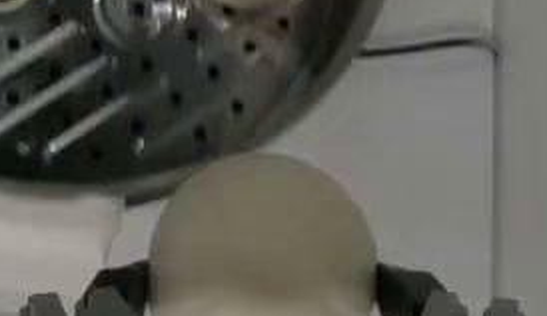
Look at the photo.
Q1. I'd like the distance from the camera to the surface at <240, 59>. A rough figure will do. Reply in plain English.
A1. Along the camera's viewing axis, the surface at <240, 59> is 349mm out.

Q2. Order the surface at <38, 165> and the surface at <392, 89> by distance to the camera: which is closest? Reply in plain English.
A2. Between the surface at <38, 165> and the surface at <392, 89>, the lens is nearest to the surface at <38, 165>.

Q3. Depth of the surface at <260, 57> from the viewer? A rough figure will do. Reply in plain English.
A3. Relative to the camera, the surface at <260, 57> sits at a depth of 352mm.

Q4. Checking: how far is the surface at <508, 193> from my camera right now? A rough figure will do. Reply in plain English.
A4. In this image, the depth of the surface at <508, 193> is roughly 539mm.

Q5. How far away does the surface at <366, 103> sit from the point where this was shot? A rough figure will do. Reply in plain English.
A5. The distance from the camera to the surface at <366, 103> is 526mm.

